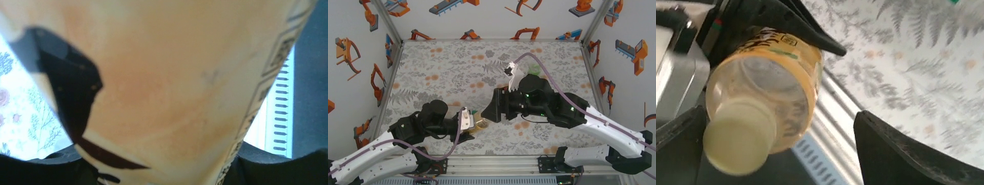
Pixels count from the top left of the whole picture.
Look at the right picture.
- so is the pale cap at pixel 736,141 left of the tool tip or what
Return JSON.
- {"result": true}
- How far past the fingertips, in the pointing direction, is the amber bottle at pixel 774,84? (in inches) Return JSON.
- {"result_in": 1}
